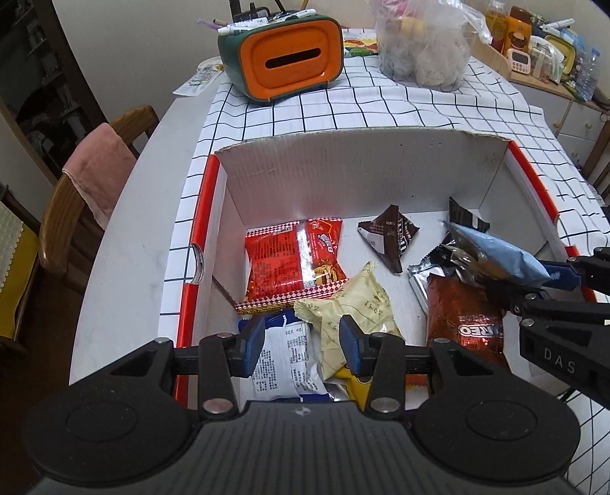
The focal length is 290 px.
Using depth, how far is the spot at (289, 118) from the spot at (200, 59) in cm? -> 55.7 centimeters.
Report the depth value at the spot at (371, 307). In cm, please. -> 19.8 centimeters.
Between the spot at (87, 418) and the spot at (289, 118), what's closest to the camera? -> The spot at (87, 418).
Distance of the spot at (220, 324) from the lens in cm? -> 19.4 centimeters.
